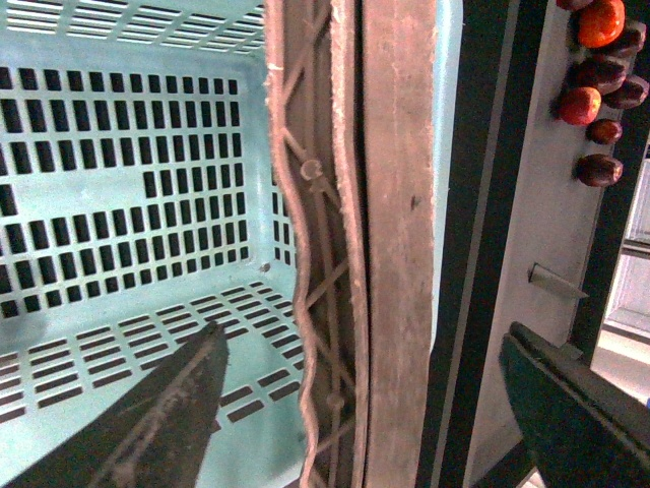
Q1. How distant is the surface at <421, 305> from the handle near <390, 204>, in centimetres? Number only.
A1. 2.3

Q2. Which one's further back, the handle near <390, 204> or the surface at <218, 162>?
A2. surface at <218, 162>

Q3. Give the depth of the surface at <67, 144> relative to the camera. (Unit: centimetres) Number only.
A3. 28.8

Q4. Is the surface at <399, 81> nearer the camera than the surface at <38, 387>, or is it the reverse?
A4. surface at <399, 81>

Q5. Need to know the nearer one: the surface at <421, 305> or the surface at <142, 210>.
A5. surface at <421, 305>

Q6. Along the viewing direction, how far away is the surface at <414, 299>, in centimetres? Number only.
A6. 8.6

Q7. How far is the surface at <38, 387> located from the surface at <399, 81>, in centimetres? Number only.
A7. 30.2

